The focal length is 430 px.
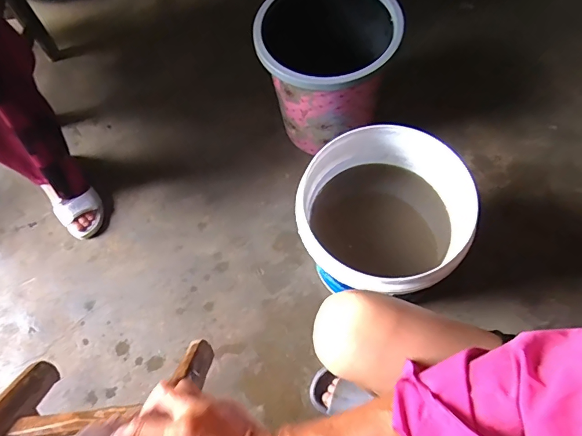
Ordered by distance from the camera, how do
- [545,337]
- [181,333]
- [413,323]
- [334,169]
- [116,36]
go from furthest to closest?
1. [116,36]
2. [181,333]
3. [334,169]
4. [413,323]
5. [545,337]

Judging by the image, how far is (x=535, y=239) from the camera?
0.90 metres

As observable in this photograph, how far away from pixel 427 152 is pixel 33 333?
82.1cm

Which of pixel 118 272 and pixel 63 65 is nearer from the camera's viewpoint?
pixel 118 272

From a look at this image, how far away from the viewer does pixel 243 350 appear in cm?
81.3

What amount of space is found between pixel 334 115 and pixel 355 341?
524 mm

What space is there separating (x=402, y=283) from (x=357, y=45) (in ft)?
1.90

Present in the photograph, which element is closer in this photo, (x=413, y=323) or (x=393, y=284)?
(x=413, y=323)

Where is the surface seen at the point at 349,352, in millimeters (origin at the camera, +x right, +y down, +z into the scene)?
(56, 130, 415)

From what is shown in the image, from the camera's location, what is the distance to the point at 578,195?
92.0 centimetres

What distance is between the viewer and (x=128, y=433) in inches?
14.25

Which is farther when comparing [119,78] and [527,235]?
[119,78]

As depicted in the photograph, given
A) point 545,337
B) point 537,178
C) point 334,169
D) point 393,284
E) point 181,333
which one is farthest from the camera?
point 537,178

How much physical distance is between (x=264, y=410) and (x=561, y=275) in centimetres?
64.4

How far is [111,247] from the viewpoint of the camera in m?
0.92

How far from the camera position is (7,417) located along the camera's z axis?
20.18 inches

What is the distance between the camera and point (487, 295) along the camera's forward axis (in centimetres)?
81.8

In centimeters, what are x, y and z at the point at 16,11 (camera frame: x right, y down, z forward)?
(-62.4, -47.0, 97.3)

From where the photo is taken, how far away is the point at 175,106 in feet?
3.67

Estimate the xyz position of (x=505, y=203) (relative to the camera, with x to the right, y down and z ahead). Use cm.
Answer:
(45.8, -3.2, 91.6)

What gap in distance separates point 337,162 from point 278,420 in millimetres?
467

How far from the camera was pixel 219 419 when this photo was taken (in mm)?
363

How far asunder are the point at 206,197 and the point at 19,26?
1.939ft
